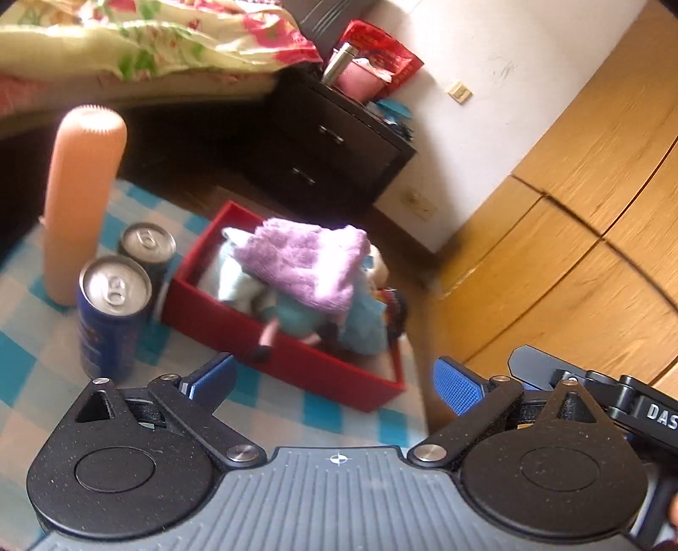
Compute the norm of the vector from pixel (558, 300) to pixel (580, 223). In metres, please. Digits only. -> 0.250
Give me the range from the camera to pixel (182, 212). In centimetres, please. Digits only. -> 41.9
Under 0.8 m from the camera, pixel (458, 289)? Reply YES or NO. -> NO.
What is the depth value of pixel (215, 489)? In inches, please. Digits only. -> 1.9
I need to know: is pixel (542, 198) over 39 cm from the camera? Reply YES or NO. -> YES.
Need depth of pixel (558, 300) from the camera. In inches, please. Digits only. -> 24.8
